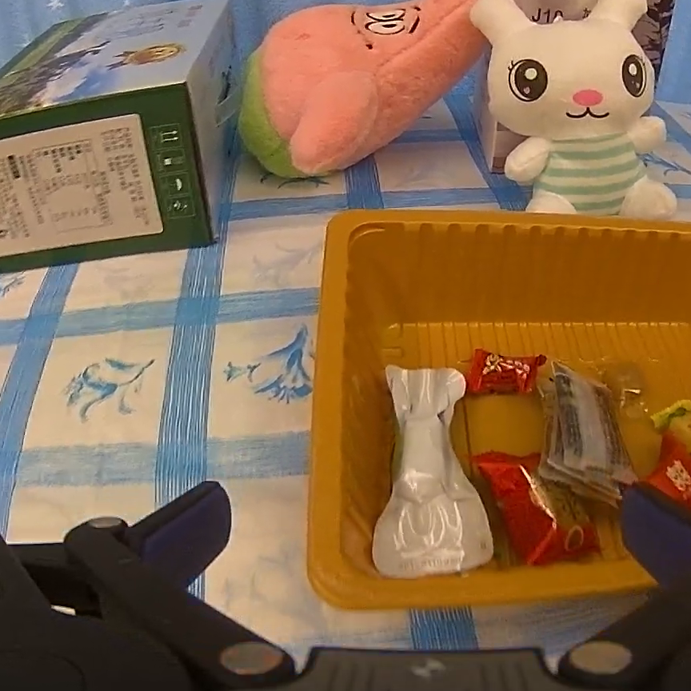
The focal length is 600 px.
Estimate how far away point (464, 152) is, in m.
0.53
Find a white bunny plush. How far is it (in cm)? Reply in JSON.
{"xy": [565, 84], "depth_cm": 36.6}
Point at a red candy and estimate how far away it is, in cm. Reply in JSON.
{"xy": [547, 524], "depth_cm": 24.9}
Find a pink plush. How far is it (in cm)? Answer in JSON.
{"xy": [338, 80], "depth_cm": 40.7}
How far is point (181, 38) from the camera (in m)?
0.39
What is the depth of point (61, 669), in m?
0.05
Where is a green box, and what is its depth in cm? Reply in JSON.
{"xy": [93, 145], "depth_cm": 33.7}
